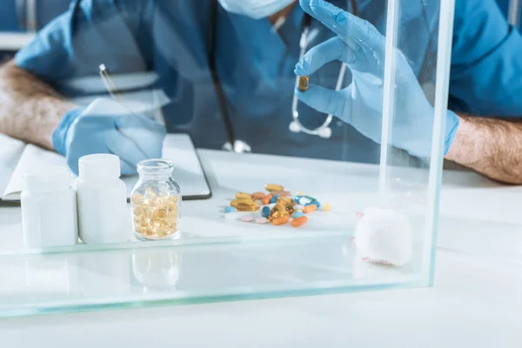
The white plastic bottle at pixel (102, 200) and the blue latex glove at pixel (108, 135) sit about 225 millimeters from each other.
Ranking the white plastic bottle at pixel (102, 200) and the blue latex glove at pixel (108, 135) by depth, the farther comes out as the blue latex glove.
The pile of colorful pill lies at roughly 941 millimeters from the camera.
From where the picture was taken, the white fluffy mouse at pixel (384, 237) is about 813 millimeters away.
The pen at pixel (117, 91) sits 1241 millimeters from the camera.
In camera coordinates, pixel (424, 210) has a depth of 801 millimeters.
